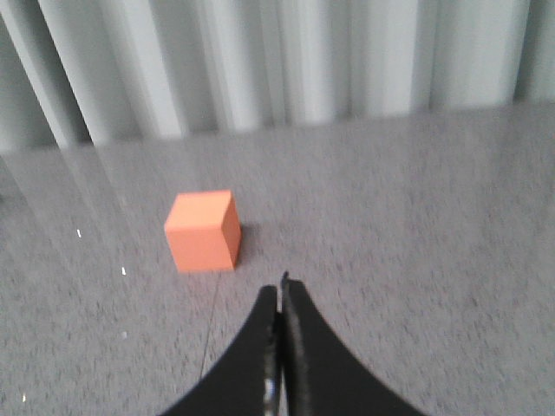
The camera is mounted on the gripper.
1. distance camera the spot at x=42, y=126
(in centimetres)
80.0 cm
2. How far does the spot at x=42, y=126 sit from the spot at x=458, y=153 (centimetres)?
71.7 cm
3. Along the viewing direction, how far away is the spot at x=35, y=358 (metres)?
0.388 m
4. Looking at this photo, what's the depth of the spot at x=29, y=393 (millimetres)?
359 mm
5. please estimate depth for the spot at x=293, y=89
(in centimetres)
71.3 cm
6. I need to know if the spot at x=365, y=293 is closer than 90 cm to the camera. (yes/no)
Yes
